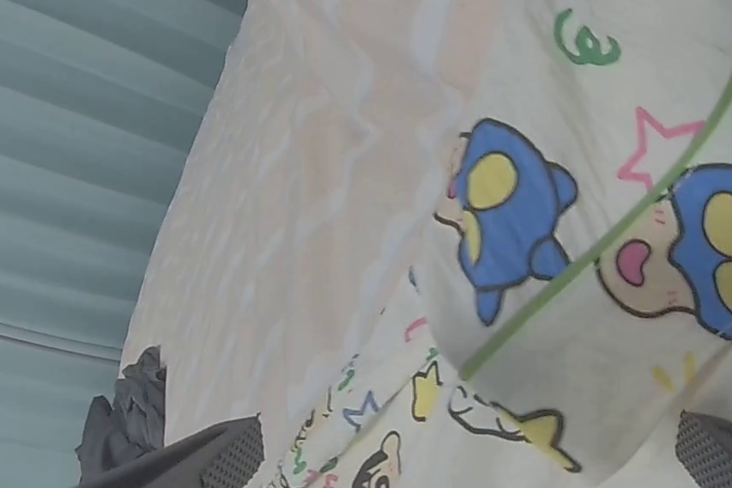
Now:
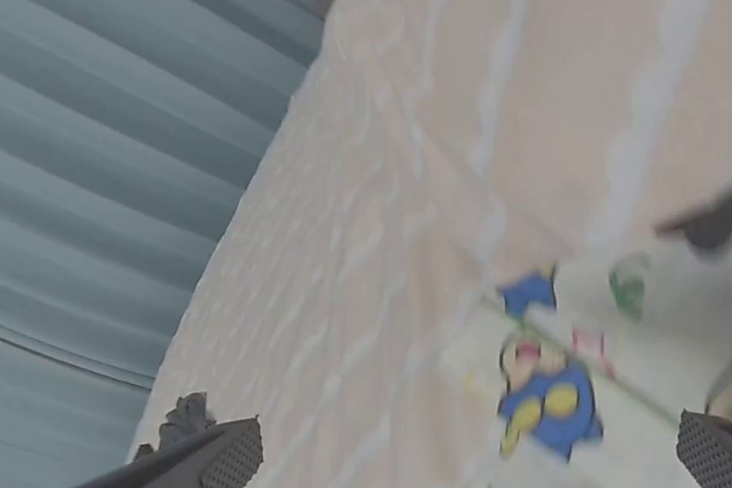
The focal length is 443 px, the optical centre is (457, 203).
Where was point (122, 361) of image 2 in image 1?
[90, 335]
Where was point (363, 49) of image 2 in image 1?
out of view
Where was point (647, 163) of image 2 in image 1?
out of view
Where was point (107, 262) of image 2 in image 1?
[64, 238]
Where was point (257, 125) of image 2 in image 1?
[200, 83]
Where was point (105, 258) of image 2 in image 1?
[62, 234]
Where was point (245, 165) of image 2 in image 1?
[191, 125]
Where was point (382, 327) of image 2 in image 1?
[285, 220]
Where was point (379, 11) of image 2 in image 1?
out of view
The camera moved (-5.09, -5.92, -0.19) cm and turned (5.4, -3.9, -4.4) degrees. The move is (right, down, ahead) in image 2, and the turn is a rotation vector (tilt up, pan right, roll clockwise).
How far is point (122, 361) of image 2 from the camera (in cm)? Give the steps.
Match in image 1: (90, 335)
Lens distortion: too large to triangulate
Depth by eye ≈ 124.9 cm
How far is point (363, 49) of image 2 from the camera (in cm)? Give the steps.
Match in image 1: out of view, so can't triangulate
Depth by eye ≈ 38.8 cm
